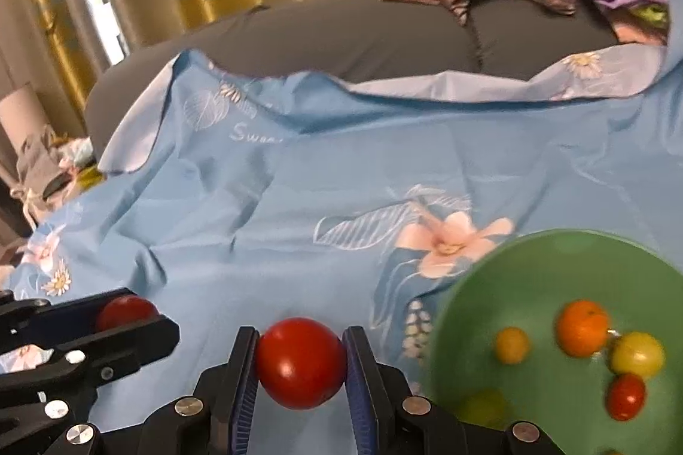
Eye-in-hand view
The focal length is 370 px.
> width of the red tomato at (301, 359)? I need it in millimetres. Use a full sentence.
The width across the red tomato at (301, 359) works out to 28 millimetres.
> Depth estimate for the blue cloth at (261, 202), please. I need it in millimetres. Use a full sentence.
Measured from the camera, the blue cloth at (261, 202) is 428 millimetres away.
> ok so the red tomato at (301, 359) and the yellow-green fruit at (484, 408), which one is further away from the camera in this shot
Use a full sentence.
Of the red tomato at (301, 359) and the yellow-green fruit at (484, 408), the more distant from the viewpoint is the yellow-green fruit.
